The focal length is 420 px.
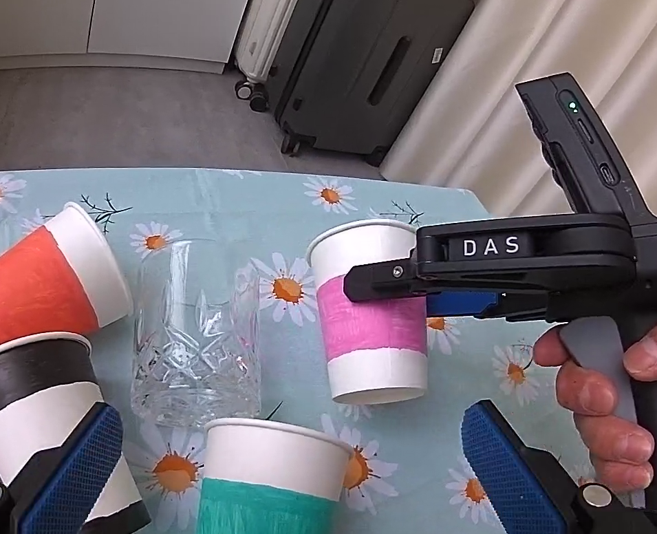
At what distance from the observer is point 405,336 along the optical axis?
0.213 meters

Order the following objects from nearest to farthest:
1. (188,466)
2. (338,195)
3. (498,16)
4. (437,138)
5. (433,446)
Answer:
(188,466) < (433,446) < (338,195) < (498,16) < (437,138)

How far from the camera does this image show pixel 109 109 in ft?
3.388

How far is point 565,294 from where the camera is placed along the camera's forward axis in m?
0.163

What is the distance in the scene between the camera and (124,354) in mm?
228

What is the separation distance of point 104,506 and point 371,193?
0.384 metres

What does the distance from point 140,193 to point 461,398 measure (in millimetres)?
304

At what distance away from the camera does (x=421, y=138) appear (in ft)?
3.948

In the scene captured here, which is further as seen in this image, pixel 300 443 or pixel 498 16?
pixel 498 16

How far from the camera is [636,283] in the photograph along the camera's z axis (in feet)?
0.427

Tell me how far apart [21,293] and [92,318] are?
0.135ft

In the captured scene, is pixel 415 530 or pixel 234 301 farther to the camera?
pixel 415 530

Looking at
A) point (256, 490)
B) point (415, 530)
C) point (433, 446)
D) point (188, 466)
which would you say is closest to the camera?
point (256, 490)

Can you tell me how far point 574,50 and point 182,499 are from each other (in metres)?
1.084

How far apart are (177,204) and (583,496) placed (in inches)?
12.80

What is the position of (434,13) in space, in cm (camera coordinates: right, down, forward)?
(28.5, -65.8, 94.0)

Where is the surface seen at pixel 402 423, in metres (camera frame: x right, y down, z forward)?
(0.053, 0.108, 0.279)

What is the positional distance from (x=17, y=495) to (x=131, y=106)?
125.6 cm

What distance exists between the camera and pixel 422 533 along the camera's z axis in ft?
0.749

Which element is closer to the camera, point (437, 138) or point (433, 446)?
point (433, 446)

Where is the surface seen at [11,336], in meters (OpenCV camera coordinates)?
(-0.150, 0.031, 0.159)

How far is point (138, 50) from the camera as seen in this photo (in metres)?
1.191

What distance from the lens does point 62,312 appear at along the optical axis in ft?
0.580
